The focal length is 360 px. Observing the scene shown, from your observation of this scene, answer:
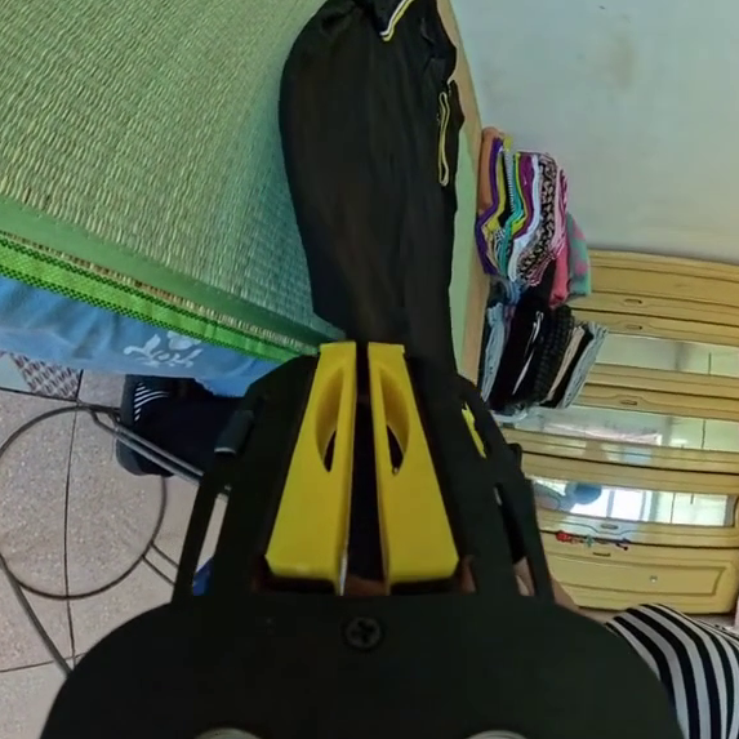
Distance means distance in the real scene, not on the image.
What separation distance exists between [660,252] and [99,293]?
2099mm

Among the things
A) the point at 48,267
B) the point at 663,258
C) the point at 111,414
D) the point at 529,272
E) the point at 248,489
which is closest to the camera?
the point at 248,489

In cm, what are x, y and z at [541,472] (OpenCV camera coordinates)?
(77.6, 46.8, 150.7)

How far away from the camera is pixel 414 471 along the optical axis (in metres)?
0.079

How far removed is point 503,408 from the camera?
1272 millimetres

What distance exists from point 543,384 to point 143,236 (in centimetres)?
129.7

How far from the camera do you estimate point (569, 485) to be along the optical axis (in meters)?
1.461

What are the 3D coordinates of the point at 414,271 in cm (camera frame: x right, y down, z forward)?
(6.3, -13.6, 49.2)

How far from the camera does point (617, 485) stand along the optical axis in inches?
53.37

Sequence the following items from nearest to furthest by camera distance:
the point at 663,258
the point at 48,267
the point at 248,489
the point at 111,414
the point at 248,489 → the point at 48,267 → the point at 111,414 → the point at 663,258

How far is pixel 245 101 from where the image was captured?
0.629 feet

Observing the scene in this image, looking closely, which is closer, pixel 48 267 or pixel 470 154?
pixel 48 267

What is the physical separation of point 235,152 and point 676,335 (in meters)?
1.857

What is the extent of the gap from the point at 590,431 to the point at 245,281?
1658 millimetres

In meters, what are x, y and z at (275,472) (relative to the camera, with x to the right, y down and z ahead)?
(-0.021, 0.023, 0.077)

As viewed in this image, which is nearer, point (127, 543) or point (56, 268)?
point (56, 268)

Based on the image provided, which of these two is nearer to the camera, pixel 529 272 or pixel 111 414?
pixel 111 414

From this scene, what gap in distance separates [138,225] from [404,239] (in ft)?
1.173

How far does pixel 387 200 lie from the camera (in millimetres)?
395

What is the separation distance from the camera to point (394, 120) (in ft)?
1.272

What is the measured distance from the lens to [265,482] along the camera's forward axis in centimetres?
7.5

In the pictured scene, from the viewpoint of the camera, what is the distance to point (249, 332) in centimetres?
22.9

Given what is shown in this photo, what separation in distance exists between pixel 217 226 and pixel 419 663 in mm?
216
